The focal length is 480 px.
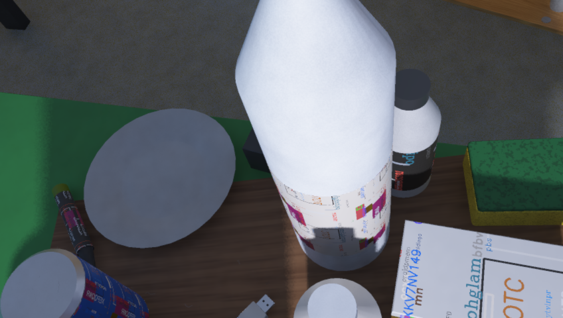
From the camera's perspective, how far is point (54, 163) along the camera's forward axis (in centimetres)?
56.1

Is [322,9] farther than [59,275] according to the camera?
No

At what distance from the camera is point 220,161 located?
507 mm

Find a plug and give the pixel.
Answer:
(258, 309)

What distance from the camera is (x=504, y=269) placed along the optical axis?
335 millimetres

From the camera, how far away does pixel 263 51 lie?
23.0 centimetres

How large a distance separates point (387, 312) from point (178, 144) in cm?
28.3

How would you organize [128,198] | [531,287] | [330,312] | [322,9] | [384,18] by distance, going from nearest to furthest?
[322,9], [330,312], [531,287], [128,198], [384,18]

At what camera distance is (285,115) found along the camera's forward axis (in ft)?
0.79

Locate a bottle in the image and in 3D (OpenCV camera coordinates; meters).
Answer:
(413, 133), at (0.103, -0.020, 0.375)

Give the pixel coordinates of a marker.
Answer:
(74,223)

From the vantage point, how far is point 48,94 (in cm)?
163.6

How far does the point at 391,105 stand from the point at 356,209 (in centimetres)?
8.9

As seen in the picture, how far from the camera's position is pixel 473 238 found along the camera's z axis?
0.35m

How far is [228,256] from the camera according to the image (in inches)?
18.25

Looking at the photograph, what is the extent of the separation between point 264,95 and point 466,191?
0.29m

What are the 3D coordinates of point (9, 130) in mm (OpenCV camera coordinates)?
(-341, -36, 602)

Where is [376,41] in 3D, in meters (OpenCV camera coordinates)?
(0.047, -0.058, 0.238)

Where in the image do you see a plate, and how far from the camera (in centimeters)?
(159,178), 51.9 centimeters

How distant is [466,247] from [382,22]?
4.269 feet

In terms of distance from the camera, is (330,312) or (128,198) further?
(128,198)
